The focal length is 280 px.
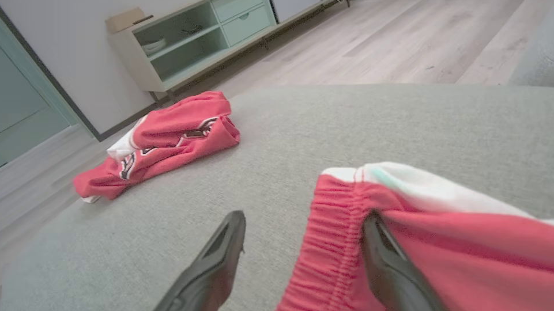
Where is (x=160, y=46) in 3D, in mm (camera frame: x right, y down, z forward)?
(-718, -668, 1917)

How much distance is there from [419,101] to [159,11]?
7.183 ft

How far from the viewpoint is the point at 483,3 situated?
165.7 cm

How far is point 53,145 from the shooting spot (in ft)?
7.987

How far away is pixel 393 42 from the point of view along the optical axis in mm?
1602

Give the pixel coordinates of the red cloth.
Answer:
[505, 277]

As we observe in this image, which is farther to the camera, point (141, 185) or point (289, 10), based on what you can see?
point (289, 10)

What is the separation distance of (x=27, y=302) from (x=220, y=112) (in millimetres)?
280

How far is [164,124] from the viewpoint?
36.7 centimetres

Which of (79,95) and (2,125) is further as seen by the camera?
(2,125)

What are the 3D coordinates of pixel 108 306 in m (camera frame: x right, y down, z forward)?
(-0.126, 0.112, 0.204)

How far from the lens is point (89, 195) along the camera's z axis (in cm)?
33.1

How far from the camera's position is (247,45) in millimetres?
2158

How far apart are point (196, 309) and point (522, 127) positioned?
23.7 centimetres

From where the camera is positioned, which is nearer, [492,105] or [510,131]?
[510,131]

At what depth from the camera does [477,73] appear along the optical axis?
3.405 ft

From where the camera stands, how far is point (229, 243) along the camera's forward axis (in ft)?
0.283

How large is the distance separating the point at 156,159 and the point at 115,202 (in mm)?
68
